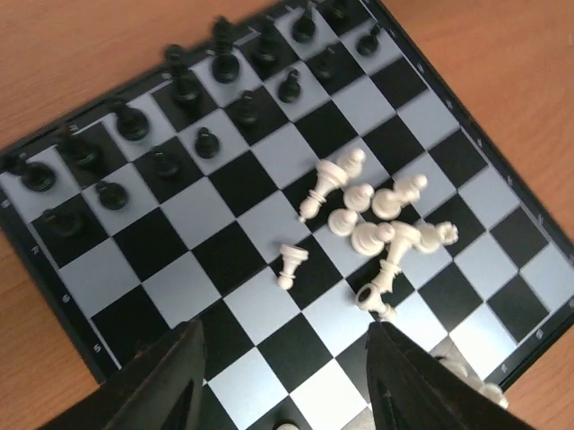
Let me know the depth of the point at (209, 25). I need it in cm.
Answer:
around 24.4 cm
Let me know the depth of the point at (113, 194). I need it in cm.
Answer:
around 19.0 cm
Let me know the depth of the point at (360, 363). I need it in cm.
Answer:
around 19.7 cm
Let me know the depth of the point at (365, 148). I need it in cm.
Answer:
around 22.2 cm
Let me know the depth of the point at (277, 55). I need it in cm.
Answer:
around 22.3 cm
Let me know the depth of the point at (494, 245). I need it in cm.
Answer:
around 22.0 cm
